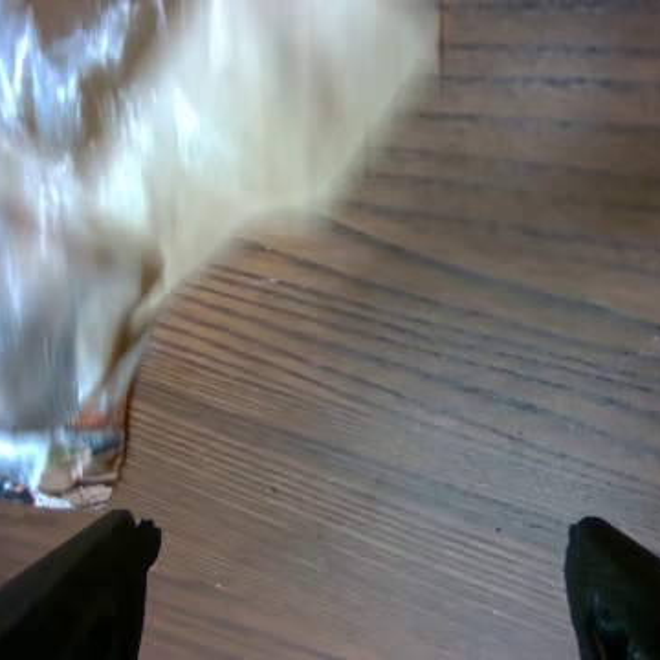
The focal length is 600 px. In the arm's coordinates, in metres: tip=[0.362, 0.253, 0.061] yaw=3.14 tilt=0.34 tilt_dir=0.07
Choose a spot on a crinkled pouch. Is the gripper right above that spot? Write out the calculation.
Crinkled pouch: pixel (48, 143)
Spot straight below the gripper: (461, 356)
Gap right in the picture ≈ -0.126 m
Gap up in the picture ≈ 0.045 m
Picture right, in the arm's axes = (cos(yaw), sin(yaw)) = (cos(3.14), sin(3.14)) = (-1.000, 0.002)
Picture up, in the arm's axes = (-sin(yaw), cos(yaw)) = (-0.002, -1.000)
Move = gap right × picture right + gap up × picture up = -0.126 × (-1.000, 0.002) + 0.045 × (-0.002, -1.000) = (0.126, -0.045) m
Target = tip + move = (0.362, 0.253) + (0.126, -0.045) = (0.488, 0.208) m
Distance to move = √(0.126² + (-0.045)²) = 0.134 m
Lined up (within 0.02 m)? 0.134 ≥ 0.02, so no
